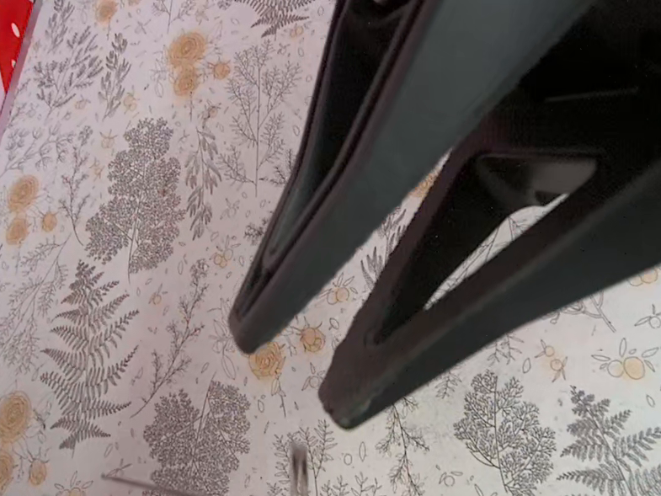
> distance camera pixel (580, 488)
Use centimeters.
34.6
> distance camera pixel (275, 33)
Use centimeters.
54.7
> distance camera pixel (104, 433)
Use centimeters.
44.7
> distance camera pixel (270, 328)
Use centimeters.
9.6
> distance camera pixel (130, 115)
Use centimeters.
56.5
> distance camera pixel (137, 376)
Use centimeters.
45.7
